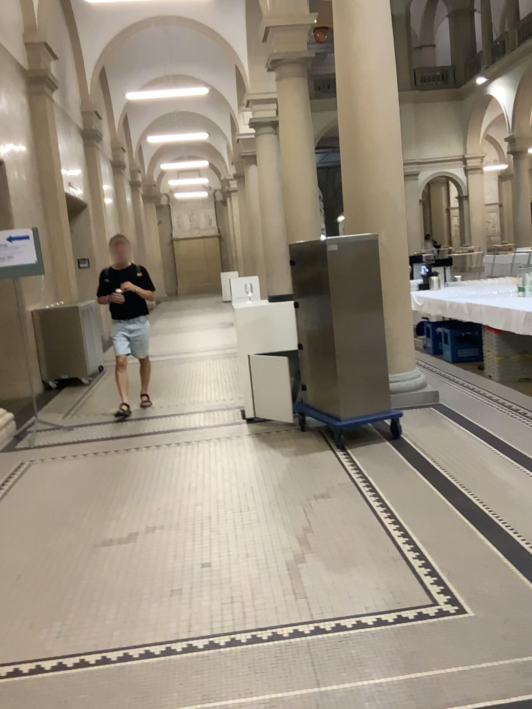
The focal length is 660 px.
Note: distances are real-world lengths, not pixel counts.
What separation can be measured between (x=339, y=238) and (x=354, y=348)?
788mm

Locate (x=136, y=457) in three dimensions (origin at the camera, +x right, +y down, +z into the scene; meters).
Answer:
(-0.97, 0.77, 4.94)

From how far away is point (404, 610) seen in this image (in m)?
2.57

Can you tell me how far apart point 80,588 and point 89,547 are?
44cm

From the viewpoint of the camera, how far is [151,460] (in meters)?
4.83

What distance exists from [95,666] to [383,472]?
7.29 feet

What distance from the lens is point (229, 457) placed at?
476 centimetres

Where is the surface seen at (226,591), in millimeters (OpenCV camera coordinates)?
(-167, 1011, 2836)

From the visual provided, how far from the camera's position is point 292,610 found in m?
2.64

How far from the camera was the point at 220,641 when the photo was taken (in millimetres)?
2469

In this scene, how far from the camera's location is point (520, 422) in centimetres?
479

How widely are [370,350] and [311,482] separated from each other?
45.1 inches

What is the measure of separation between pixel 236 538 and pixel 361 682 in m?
1.29

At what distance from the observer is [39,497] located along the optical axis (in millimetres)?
4208

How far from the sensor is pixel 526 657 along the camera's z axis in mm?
2225

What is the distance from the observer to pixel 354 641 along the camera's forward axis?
2.40 metres

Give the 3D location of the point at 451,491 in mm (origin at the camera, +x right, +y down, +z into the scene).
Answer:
(1039, 767, 3702)
